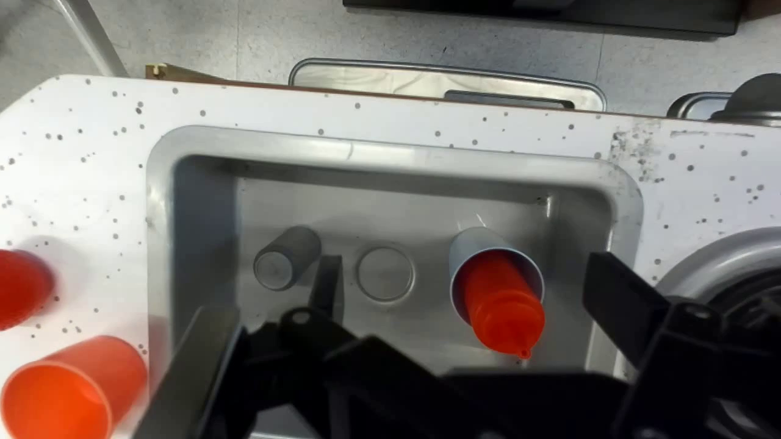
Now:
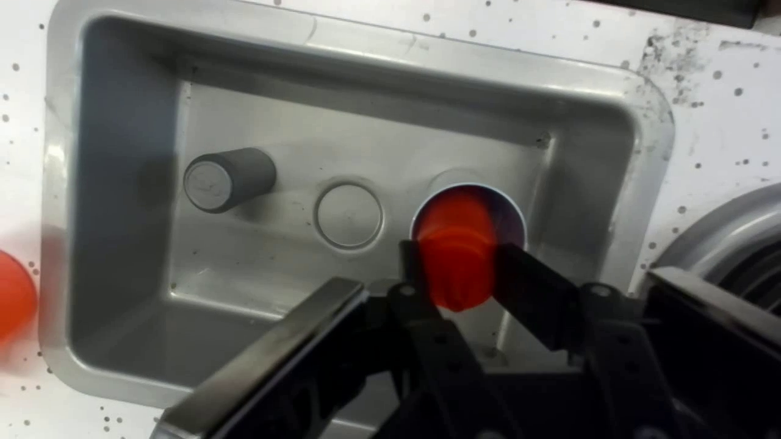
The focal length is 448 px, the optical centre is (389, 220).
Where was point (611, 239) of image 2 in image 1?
hidden
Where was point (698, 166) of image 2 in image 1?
[666, 226]
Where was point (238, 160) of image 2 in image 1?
[292, 244]
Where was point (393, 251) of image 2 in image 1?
[425, 299]
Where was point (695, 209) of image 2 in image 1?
[668, 260]
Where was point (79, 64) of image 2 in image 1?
[171, 192]
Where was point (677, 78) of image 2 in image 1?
[640, 161]
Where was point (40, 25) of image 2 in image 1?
[139, 165]
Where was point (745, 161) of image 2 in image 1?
[704, 220]
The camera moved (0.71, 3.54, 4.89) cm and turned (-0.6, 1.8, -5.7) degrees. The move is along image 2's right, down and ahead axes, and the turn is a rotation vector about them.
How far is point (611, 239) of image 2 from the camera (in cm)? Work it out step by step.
Same point in image 1: hidden, so can't triangulate
Estimated depth ~ 18.1 cm
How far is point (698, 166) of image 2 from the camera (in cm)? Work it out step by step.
Same point in image 1: (666, 226)
Lens distortion: small
Corrected for the turn = (666, 226) rotated by (0.6, -1.8, 5.7) degrees = (645, 248)
Shift in y = 248 - 166 = 82 px
Pixels from centre = 248 - 220 = 28 px
Depth = (focal length * move down - pixels from centre * move ahead) / shift = (448 * 3.54 - 28 * 4.89) / 82 = (1585.92 - 136.92) / 82 = 1449 / 82 = 17.7 cm
